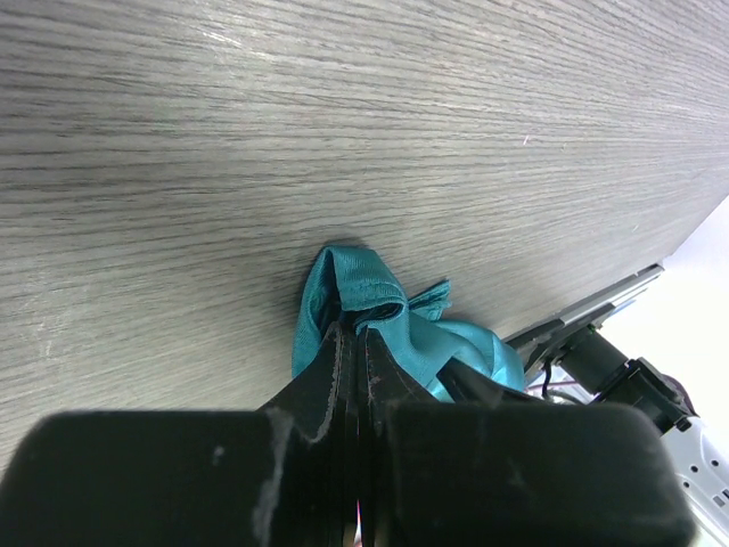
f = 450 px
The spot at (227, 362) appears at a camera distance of 15.0cm.
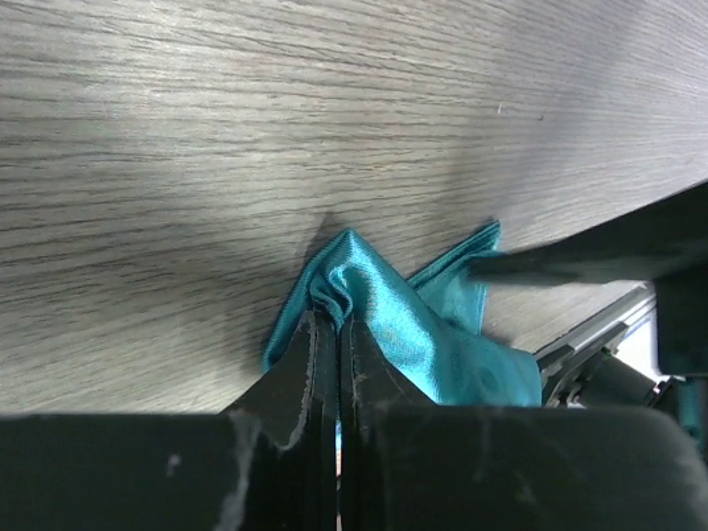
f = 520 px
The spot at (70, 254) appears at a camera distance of 9.5cm.
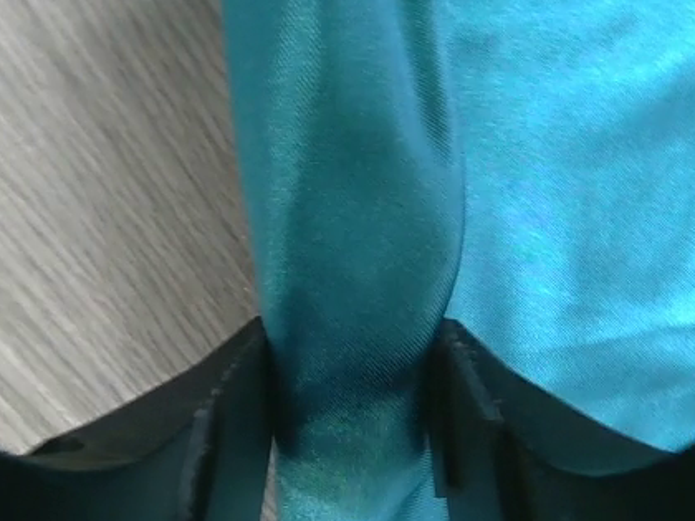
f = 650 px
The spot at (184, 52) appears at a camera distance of 12.6cm.
